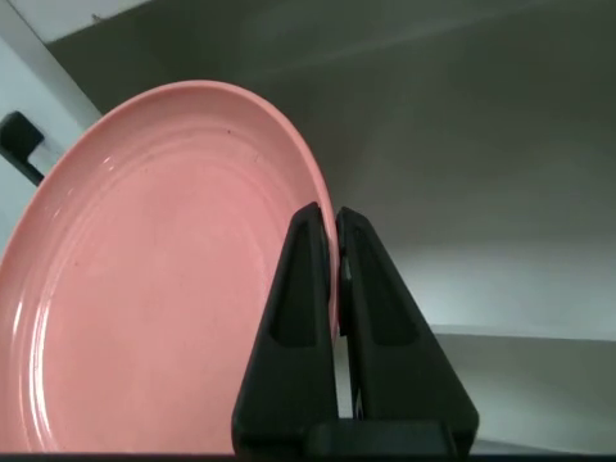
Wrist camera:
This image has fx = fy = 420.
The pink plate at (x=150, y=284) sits 161 millimeters from the camera.
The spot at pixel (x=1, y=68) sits 176 millimeters from the camera.
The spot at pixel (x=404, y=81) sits 537 millimeters from the camera.
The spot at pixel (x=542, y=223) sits 352 millimeters from the camera.
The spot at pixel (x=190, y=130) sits 166 millimeters from the camera.
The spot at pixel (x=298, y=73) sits 631 millimeters from the camera.
